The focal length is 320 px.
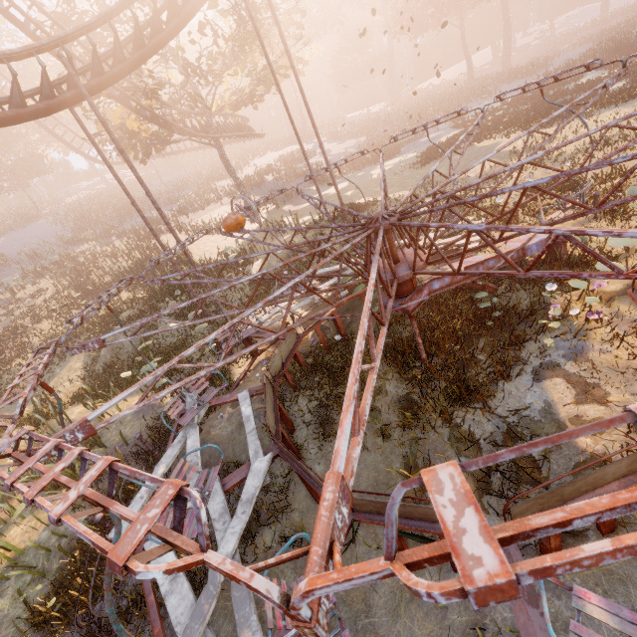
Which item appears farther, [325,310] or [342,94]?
[342,94]

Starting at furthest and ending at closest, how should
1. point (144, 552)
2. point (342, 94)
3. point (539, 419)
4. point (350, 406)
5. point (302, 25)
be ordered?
1. point (342, 94)
2. point (302, 25)
3. point (539, 419)
4. point (350, 406)
5. point (144, 552)

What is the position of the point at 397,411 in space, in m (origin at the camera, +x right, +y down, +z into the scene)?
(1.58, 1.86, 6.37)

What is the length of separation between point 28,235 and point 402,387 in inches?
2080

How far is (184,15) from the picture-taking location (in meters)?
11.2

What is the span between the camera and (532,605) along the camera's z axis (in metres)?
2.89

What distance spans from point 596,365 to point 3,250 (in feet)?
174

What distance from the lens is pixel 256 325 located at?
362cm

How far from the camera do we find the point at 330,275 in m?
5.82

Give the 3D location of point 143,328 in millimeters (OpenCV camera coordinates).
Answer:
(-8599, 514, 15680)

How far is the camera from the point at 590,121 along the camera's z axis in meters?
14.4

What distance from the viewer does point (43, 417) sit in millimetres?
12281

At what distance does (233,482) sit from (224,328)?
3.40m

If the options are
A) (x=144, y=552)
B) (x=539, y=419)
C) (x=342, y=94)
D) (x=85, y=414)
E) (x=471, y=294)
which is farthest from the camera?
(x=342, y=94)

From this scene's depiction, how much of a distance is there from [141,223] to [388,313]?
116 ft

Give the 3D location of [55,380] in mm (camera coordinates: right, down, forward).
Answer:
(-12760, 3015, 15438)

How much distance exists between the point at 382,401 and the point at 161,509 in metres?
5.99

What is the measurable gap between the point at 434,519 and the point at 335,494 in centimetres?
319

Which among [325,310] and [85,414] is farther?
[85,414]

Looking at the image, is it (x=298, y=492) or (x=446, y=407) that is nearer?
(x=446, y=407)

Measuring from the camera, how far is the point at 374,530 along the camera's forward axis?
511 centimetres

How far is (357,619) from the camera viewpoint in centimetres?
428

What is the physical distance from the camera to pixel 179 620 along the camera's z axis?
389 centimetres
